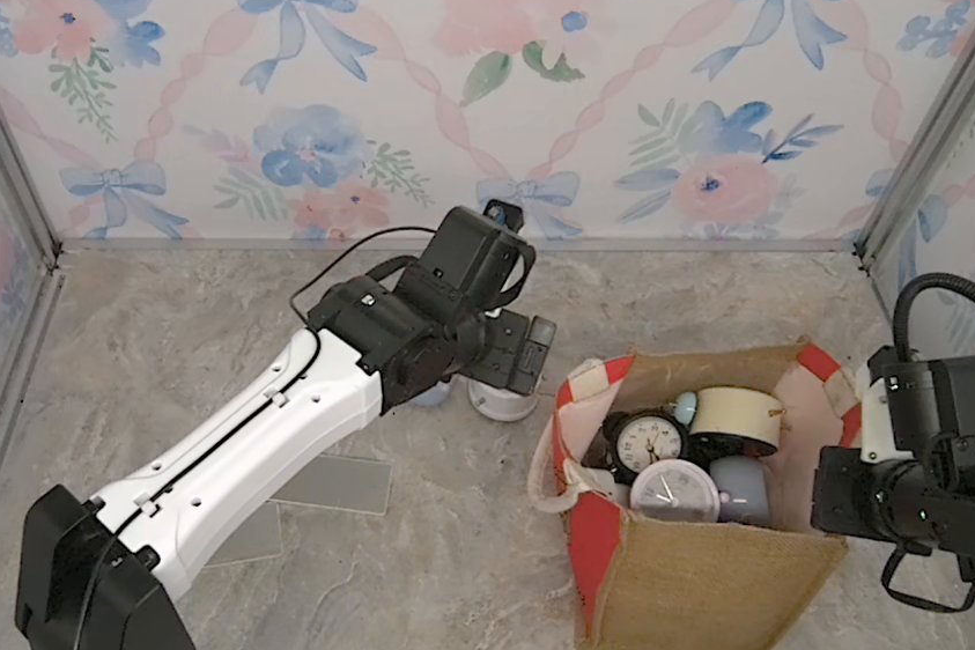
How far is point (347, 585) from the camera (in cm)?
92.3
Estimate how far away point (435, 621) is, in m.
0.896
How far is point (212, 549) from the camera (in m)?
0.498
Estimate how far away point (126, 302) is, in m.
1.171
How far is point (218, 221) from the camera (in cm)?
123.0
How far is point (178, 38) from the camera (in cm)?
103.0
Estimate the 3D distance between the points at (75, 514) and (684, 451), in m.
0.625
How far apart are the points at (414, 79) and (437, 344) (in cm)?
59.2
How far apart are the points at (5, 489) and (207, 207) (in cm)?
46.3
